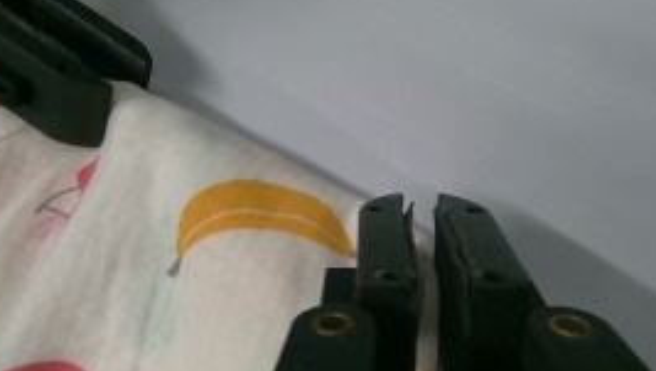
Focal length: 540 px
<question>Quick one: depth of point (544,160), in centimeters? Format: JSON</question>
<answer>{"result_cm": 11.2}</answer>
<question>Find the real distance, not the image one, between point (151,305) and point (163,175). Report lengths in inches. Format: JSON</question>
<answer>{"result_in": 1.2}</answer>
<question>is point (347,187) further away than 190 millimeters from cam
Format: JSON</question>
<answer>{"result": false}</answer>
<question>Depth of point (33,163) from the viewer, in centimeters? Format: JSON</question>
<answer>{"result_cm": 15.5}</answer>
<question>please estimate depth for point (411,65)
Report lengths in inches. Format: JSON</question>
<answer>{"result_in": 5.5}</answer>
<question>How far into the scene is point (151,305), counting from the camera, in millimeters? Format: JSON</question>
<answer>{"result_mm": 107}</answer>
